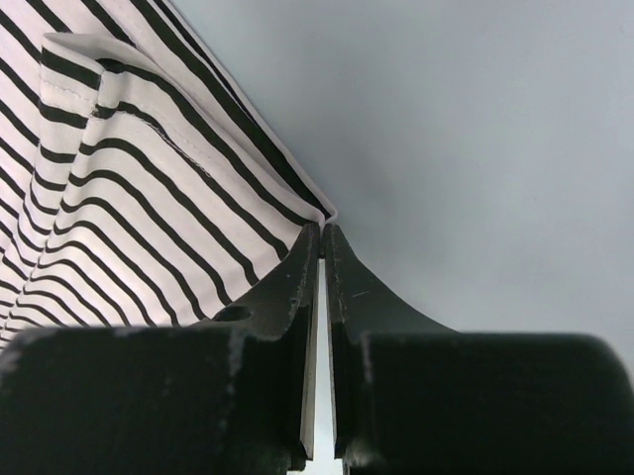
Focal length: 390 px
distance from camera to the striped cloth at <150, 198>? around 7.6 inches
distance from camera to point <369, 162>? around 6.2 inches
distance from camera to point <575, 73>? around 4.9 inches
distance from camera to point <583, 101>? around 5.0 inches
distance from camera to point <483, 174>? around 5.8 inches
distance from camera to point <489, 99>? around 5.3 inches
